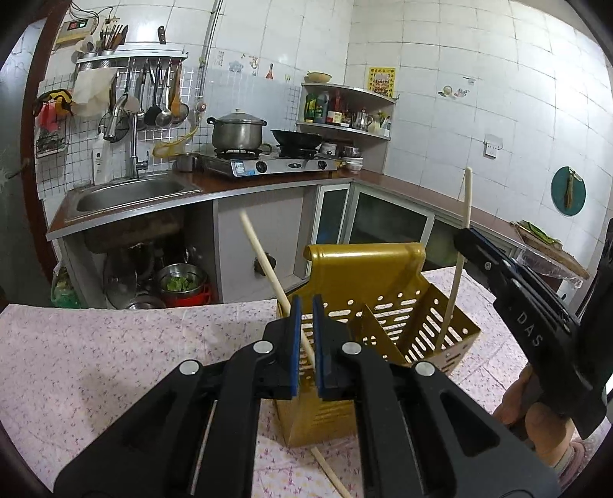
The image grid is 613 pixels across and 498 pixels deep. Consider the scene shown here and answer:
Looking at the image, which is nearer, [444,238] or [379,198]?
[444,238]

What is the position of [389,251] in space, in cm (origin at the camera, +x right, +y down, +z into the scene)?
(6.6, 0.5, 17.9)

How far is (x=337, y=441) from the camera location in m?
0.164

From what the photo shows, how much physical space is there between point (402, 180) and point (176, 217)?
1631 millimetres

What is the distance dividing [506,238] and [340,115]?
136.3 centimetres

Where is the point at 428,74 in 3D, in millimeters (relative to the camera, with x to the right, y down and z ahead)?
(943, -1305, 1292)

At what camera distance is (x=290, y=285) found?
1414mm

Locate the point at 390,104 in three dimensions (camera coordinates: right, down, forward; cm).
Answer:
(68.2, -113.8, 159.3)

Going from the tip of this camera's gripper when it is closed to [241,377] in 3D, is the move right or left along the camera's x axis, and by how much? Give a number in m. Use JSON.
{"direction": "left", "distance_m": 0.019}

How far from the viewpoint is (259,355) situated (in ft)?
0.236

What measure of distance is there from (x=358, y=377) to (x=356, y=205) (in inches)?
56.60

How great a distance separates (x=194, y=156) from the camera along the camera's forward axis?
3.426 feet

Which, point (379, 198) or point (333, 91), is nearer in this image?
point (379, 198)

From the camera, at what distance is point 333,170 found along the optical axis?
1.339 meters

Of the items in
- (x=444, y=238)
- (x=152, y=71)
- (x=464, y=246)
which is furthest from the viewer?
(x=444, y=238)

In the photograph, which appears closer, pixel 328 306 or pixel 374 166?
pixel 328 306

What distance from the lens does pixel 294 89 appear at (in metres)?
1.486

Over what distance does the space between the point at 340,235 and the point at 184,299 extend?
1.045 m

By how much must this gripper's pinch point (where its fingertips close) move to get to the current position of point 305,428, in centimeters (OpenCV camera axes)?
(0.0, 9.9, 0.3)

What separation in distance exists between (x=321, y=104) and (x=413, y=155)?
806 mm

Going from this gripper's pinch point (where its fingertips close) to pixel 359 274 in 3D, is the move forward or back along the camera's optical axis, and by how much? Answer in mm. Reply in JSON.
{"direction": "forward", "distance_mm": 43}

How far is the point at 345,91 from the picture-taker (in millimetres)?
1476

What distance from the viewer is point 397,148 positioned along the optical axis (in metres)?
1.686

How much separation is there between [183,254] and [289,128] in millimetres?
1176

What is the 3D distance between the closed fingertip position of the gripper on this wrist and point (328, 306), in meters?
0.055

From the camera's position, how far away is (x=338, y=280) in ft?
0.559

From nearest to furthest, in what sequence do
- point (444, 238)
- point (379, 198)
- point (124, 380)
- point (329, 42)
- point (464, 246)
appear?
1. point (464, 246)
2. point (124, 380)
3. point (444, 238)
4. point (379, 198)
5. point (329, 42)
